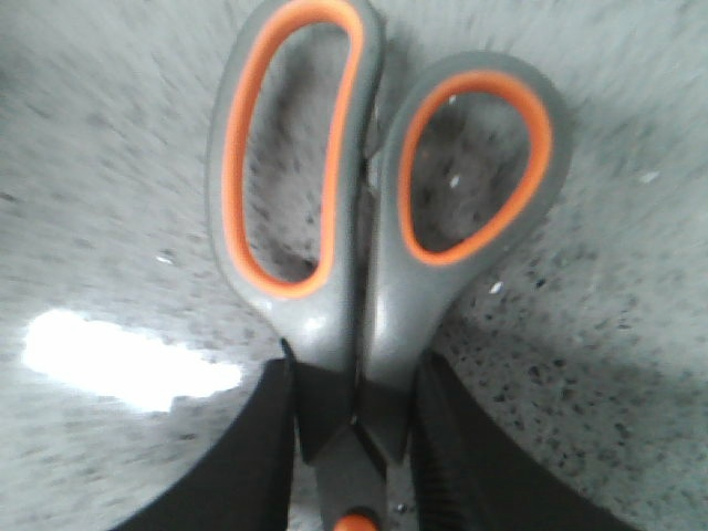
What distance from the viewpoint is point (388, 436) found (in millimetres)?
113

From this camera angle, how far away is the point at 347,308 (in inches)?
4.41

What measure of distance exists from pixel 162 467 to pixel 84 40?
0.354 feet

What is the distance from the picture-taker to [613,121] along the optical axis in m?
0.14

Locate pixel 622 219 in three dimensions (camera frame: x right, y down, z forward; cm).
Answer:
(6.9, -0.9, 14.2)

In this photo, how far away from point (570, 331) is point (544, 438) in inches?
1.11

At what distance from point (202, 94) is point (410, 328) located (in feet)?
0.26

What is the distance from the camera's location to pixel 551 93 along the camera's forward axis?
0.12m

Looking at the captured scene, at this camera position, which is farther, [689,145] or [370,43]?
[689,145]

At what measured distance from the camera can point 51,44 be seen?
13.6cm

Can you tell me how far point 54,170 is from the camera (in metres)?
0.14

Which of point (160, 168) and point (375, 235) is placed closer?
point (375, 235)

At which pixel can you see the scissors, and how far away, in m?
(392, 285), 0.115 m

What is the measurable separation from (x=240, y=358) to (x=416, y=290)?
1.98 inches

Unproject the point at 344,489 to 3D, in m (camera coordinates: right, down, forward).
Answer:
(-0.003, 0.048, 0.111)

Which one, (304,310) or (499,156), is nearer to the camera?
(304,310)

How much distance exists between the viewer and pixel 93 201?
0.14 meters

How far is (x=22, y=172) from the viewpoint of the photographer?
136mm
